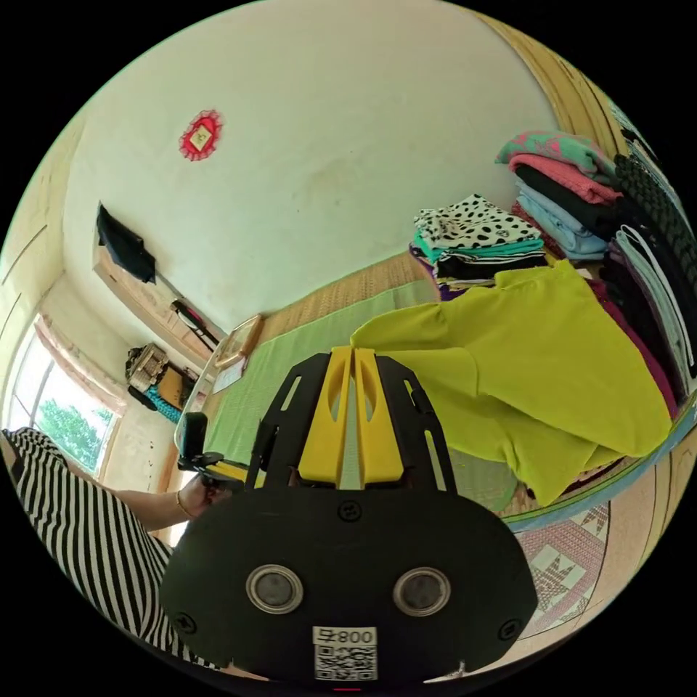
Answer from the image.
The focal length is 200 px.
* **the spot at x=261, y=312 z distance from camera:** 157.4 cm.
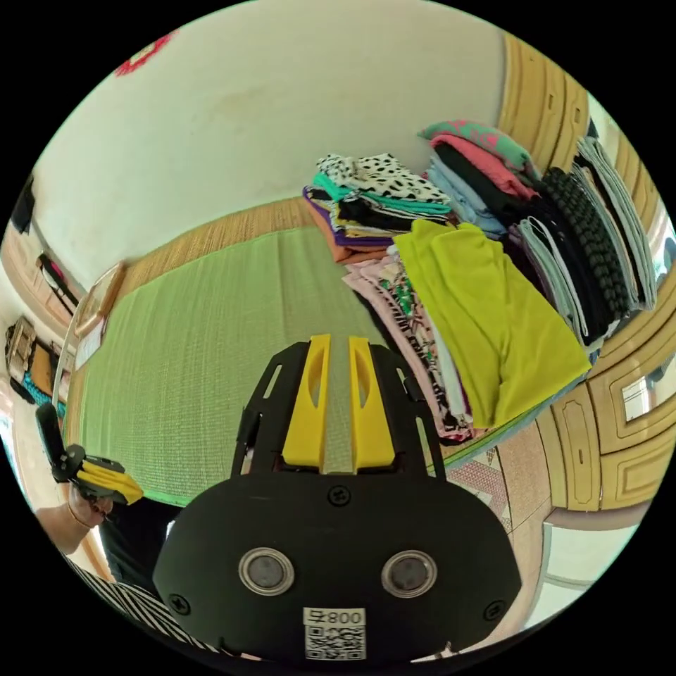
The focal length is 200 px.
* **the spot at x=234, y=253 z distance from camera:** 69.3 cm.
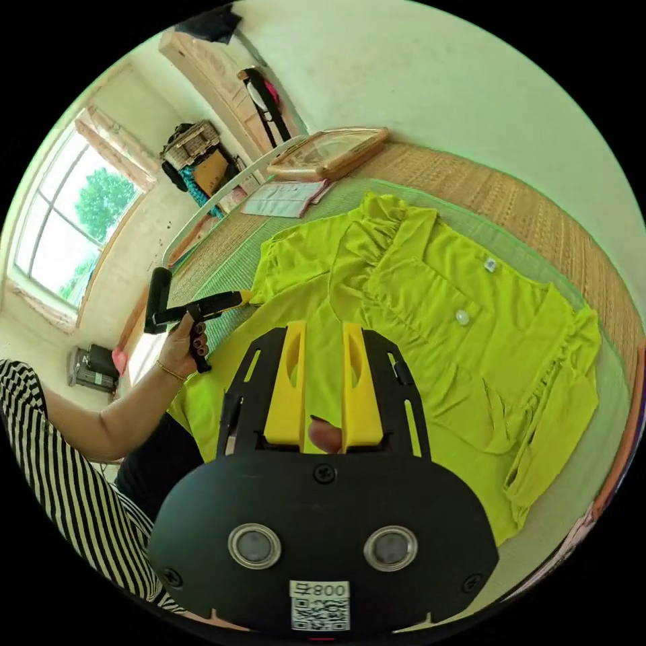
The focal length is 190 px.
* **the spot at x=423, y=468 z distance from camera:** 4.4 cm.
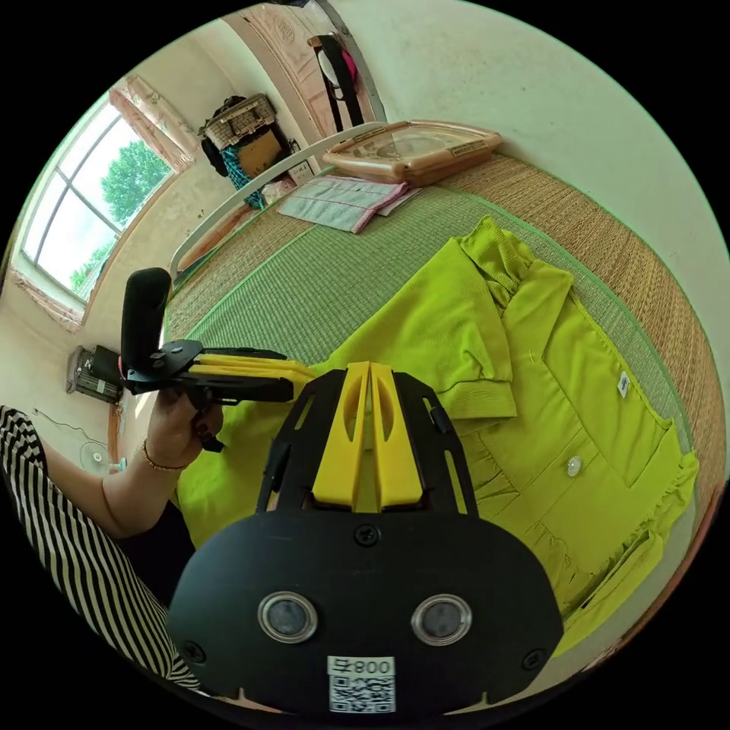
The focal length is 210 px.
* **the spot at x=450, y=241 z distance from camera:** 27.5 cm.
